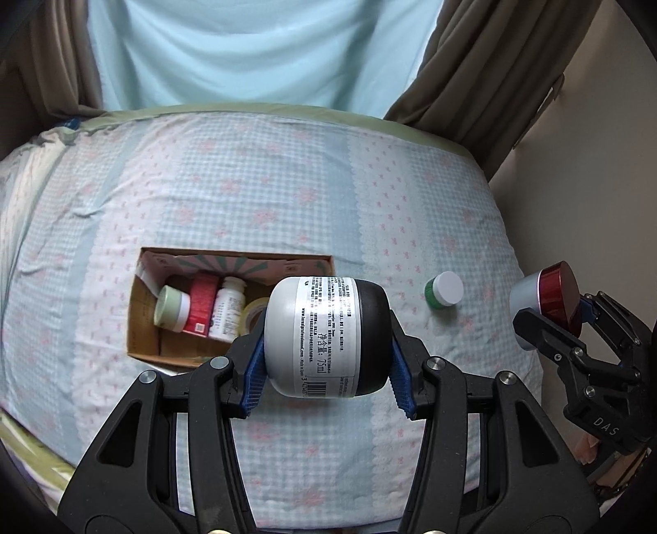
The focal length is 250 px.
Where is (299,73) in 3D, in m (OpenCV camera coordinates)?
(-0.110, -0.657, 0.762)

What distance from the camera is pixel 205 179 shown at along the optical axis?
51.2cm

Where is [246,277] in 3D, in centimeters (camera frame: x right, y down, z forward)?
(-14.2, 4.4, 41.8)

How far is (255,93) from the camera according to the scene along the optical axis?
0.821m

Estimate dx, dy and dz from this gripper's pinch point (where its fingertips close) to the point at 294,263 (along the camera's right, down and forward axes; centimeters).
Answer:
(-5.3, -1.6, 26.3)

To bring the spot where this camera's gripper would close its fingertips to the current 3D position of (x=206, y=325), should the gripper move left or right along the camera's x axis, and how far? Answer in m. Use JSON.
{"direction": "left", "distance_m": 0.193}

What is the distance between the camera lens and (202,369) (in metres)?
0.070

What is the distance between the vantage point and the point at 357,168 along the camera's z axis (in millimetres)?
611

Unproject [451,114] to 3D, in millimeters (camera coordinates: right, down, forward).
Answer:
(421, -473, 710)

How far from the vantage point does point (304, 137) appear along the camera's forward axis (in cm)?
62.2

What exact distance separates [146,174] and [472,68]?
3.091 feet

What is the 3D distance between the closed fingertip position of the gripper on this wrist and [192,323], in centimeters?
31.5

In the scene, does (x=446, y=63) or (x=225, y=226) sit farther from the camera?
(x=446, y=63)

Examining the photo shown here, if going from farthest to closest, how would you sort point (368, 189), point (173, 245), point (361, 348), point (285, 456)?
point (368, 189) > point (173, 245) > point (285, 456) > point (361, 348)

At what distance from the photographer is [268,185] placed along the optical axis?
0.536 metres

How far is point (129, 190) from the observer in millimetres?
456

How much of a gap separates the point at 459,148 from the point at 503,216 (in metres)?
0.330

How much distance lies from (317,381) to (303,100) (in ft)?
3.369

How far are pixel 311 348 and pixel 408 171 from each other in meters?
0.658

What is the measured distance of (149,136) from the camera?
529 millimetres

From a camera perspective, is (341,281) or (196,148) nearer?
(341,281)

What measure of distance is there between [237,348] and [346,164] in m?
0.588

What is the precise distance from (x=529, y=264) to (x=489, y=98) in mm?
602

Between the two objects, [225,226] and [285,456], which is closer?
[285,456]

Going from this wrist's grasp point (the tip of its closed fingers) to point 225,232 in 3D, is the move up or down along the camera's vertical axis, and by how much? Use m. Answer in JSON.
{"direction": "up", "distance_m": 0.072}

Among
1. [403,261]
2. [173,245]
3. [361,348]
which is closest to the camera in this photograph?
[361,348]

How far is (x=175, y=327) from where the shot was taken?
1.076 ft
